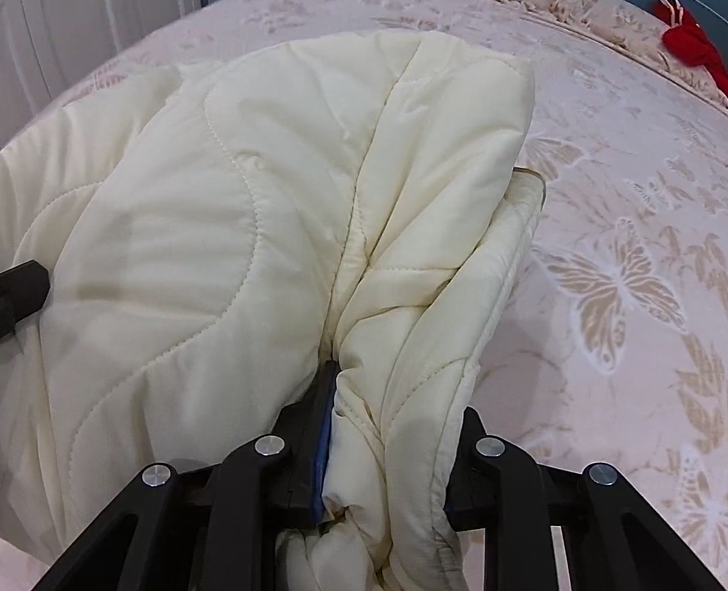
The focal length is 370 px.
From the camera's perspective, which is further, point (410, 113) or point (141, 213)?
point (410, 113)

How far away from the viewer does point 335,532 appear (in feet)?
0.249

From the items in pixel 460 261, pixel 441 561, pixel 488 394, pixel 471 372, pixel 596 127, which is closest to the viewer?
pixel 441 561

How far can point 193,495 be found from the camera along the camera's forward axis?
0.213ft

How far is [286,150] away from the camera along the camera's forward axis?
0.113 meters

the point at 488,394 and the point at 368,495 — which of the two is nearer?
the point at 368,495

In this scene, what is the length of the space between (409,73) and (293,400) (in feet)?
0.405

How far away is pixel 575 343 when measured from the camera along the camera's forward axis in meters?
0.220

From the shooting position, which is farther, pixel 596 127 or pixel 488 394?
pixel 596 127

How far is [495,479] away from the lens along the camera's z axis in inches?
2.65

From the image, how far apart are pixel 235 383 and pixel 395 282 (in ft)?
0.167

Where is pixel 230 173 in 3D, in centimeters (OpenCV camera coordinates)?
(-4.1, -3.6, 10.5)

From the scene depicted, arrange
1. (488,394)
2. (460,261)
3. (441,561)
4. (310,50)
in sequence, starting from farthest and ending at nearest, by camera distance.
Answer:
1. (488,394)
2. (310,50)
3. (460,261)
4. (441,561)

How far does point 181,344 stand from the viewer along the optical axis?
8.4cm

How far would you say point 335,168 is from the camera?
4.73 inches

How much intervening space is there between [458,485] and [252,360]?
57 mm

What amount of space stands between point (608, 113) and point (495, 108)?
49.2cm

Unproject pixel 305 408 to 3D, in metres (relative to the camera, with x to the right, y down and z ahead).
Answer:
(-0.015, 0.028, 0.091)

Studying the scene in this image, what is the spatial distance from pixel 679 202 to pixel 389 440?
46.7cm

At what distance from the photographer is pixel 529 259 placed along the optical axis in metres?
0.257

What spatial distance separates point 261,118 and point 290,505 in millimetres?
113

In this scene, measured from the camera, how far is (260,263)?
0.099 meters

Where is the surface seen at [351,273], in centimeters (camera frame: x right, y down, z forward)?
(-0.4, -0.7, 11.4)
